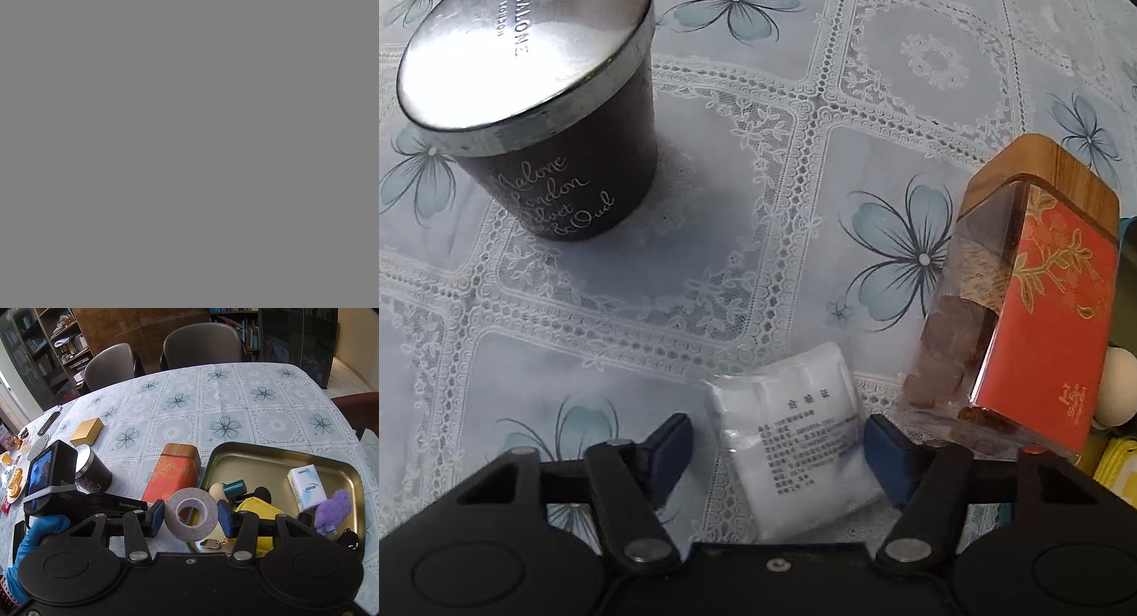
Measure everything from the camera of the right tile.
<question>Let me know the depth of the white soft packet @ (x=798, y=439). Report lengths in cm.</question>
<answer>14.6</answer>
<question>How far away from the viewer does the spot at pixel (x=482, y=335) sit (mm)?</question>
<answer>161</answer>
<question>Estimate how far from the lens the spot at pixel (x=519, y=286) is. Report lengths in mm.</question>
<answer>167</answer>
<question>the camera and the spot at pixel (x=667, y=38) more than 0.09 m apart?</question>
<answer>Yes.</answer>
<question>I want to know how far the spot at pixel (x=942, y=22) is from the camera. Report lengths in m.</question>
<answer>0.229</answer>
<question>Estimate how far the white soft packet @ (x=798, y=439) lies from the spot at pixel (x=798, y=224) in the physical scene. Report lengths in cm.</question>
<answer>9.0</answer>
